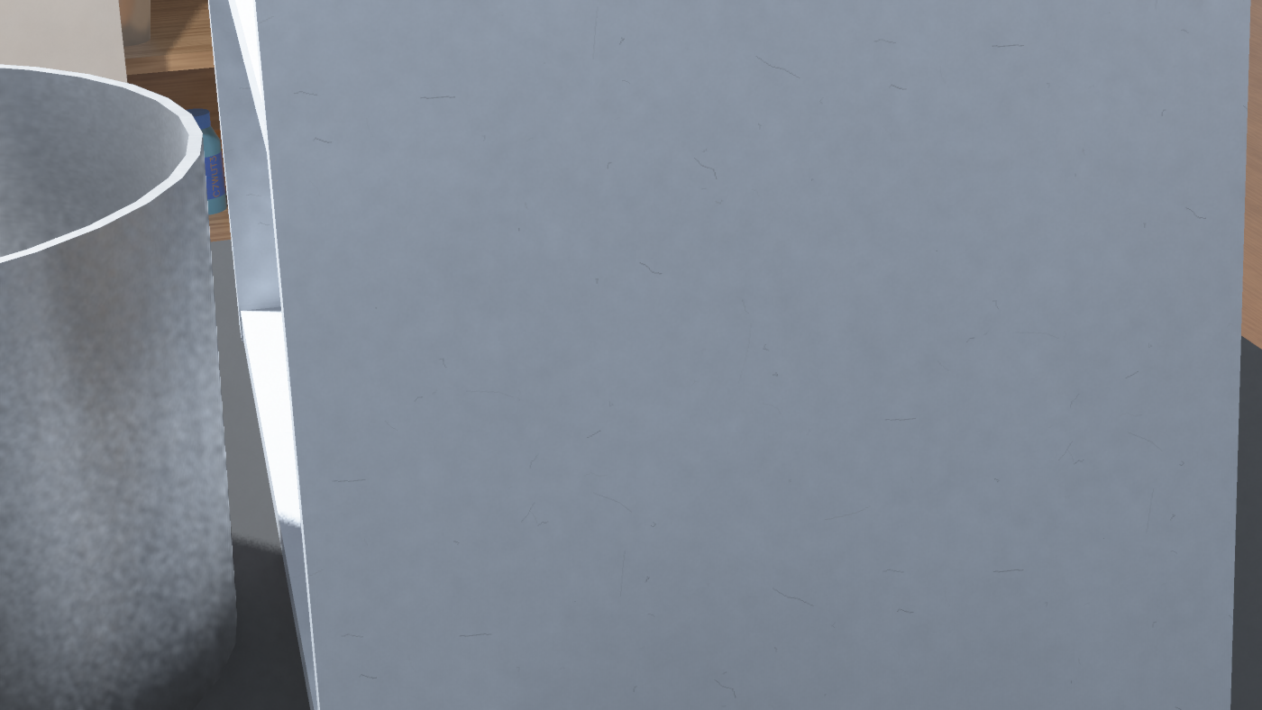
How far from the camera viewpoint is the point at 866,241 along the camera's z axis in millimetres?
541

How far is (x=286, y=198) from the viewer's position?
518 millimetres

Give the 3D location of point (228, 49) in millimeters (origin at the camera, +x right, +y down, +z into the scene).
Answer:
(-115, -87, 818)

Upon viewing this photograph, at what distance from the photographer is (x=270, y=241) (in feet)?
2.751

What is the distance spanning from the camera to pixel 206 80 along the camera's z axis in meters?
2.841

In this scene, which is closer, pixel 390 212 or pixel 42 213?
pixel 390 212

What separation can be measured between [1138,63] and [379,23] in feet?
0.469

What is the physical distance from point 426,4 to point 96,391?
11.6cm

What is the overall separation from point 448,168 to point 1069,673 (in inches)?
6.57

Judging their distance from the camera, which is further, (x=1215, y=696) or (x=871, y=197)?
(x=1215, y=696)

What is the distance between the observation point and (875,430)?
0.554m

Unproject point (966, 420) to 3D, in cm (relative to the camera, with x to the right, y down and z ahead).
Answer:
(6.5, 1.3, 55.7)

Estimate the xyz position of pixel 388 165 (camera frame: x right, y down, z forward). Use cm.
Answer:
(-4.4, -3.4, 51.9)

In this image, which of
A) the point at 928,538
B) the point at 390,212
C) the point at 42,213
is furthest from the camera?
the point at 42,213

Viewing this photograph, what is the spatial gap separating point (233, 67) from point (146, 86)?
80.84 inches

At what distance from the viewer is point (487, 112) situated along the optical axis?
51.9cm

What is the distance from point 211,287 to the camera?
24.79 inches

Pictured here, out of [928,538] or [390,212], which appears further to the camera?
[928,538]

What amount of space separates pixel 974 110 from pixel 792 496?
0.083 metres

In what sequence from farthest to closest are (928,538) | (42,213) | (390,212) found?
(42,213)
(928,538)
(390,212)

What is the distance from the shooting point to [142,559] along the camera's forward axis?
59.4 centimetres

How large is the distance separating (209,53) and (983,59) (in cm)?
207.5

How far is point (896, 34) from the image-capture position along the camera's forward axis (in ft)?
1.735
